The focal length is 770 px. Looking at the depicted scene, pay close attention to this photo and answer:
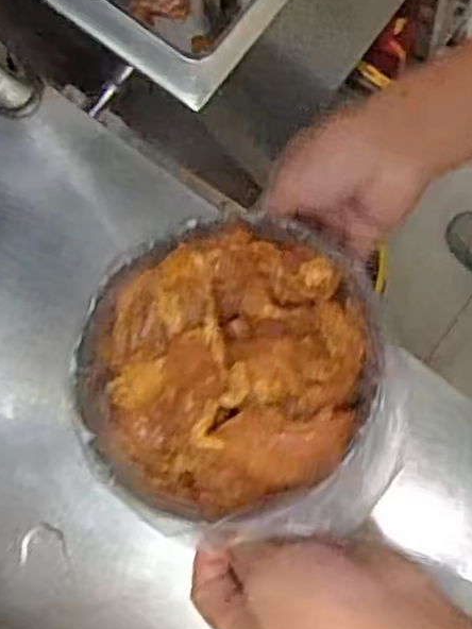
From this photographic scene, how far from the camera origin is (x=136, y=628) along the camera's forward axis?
1.881 ft

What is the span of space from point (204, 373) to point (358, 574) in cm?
12.9

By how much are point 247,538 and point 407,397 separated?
10.8 cm

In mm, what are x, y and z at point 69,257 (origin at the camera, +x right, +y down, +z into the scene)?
(-123, -47, 622)

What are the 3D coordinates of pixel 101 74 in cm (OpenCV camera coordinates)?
(-16.4, -30.1, 97.1)

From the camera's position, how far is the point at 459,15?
4.247 ft

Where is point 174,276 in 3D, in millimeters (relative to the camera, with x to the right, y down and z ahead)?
(-32, -23, 446)

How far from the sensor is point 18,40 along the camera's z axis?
95.0 cm

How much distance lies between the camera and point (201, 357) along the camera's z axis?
43.6cm

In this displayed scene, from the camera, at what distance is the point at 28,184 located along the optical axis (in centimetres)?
63.9

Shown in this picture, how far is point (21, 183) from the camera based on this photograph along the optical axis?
0.64m

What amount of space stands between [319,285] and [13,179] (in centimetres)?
31.0

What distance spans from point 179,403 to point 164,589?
0.653 feet

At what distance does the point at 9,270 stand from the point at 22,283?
1.6 cm

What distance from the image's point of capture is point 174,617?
0.57 m

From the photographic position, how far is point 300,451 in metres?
0.43

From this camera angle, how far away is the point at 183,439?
0.44 m
